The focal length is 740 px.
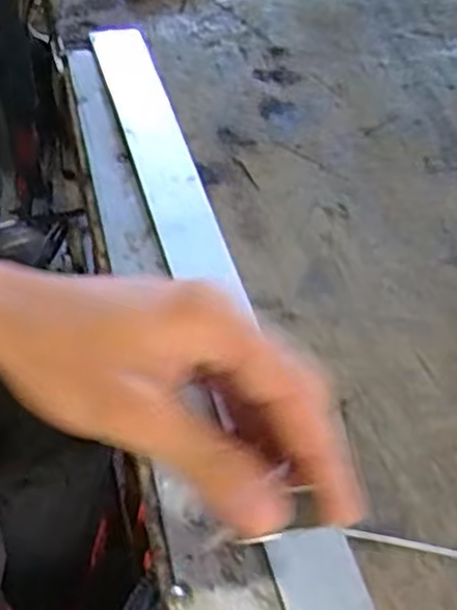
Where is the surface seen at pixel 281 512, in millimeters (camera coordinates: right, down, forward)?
(17, 70, 258)

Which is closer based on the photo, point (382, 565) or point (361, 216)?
point (382, 565)

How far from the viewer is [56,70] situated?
21.60 inches

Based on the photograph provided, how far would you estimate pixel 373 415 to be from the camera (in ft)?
1.308

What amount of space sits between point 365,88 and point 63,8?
250mm

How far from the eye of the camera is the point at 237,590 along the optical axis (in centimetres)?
33.6

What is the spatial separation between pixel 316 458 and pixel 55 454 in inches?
18.31

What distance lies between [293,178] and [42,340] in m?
0.278

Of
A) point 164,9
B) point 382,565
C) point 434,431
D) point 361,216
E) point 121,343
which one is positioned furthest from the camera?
point 164,9

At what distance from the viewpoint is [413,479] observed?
382 mm

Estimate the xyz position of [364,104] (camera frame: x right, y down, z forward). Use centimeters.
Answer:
(9.5, -14.5, 55.1)

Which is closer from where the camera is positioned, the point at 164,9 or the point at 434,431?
the point at 434,431

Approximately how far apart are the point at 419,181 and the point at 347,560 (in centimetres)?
26.5

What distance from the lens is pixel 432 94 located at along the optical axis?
0.567 metres

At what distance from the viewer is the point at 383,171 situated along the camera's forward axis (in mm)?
513

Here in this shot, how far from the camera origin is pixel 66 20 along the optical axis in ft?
1.866

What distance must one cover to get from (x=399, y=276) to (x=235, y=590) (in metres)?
0.211

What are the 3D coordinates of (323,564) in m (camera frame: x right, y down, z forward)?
(0.041, 0.116, 0.343)

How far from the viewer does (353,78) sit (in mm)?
568

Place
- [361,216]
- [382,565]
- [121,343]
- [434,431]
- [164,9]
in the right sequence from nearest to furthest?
[121,343], [382,565], [434,431], [361,216], [164,9]

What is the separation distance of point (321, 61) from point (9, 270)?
0.375m

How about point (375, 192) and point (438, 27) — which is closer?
point (375, 192)

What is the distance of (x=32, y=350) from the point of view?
26.0 centimetres
